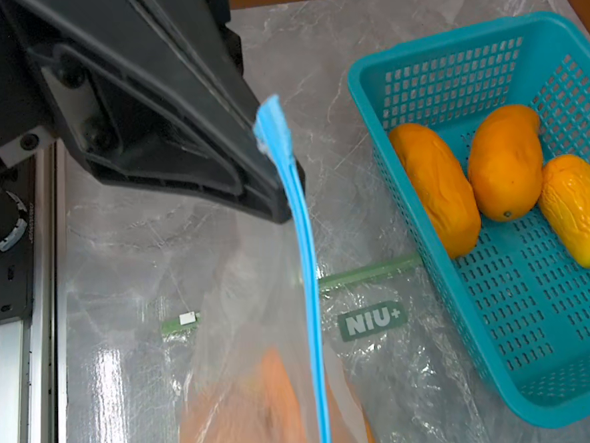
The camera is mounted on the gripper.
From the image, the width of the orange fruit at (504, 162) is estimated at 7.3 centimeters.
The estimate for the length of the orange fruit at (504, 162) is 12.6 centimeters.
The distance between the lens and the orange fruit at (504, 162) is 44.4 centimeters.
